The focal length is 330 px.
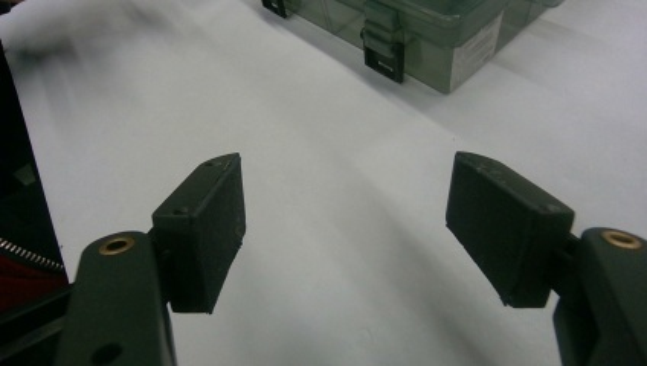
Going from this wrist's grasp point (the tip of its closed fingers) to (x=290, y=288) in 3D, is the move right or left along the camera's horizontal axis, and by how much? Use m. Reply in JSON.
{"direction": "left", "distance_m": 0.023}

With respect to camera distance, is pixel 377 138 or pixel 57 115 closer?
pixel 377 138

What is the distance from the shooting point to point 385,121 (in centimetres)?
17.7

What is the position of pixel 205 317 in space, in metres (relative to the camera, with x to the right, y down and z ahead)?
(-0.052, 0.060, 0.147)

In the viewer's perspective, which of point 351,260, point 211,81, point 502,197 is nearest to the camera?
point 502,197

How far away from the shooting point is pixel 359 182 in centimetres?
16.2

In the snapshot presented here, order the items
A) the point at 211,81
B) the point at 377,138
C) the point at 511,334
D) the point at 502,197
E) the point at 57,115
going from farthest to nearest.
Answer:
the point at 57,115, the point at 211,81, the point at 377,138, the point at 511,334, the point at 502,197

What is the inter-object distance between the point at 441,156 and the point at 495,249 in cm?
8.4

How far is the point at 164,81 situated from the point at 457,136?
0.696 feet

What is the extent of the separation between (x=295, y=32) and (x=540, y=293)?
0.22 meters

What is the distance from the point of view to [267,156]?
7.29 inches

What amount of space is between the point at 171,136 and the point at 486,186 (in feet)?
0.64

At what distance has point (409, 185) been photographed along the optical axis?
15.4 centimetres

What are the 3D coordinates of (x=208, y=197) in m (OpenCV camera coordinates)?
(-0.025, 0.003, 0.074)

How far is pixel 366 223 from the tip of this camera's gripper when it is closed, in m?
0.04

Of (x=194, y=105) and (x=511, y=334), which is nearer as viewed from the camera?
(x=511, y=334)

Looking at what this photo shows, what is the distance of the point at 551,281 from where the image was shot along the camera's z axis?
7.0cm

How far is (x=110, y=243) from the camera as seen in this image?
66 millimetres

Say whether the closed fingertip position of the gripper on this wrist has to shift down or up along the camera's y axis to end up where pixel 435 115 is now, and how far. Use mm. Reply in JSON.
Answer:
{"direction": "up", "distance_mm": 41}

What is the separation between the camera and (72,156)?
23.1 centimetres

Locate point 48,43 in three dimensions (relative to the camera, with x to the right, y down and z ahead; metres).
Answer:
(-0.281, -0.143, 0.337)

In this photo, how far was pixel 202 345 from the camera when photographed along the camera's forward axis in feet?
0.46

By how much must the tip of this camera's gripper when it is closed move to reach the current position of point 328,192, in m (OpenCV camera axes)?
(-0.006, -0.002, 0.051)

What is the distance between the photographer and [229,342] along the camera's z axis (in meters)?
0.14

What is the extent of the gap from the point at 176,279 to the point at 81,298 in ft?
0.06

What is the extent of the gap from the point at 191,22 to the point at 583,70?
28.5cm

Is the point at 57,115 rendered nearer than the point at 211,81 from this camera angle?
No
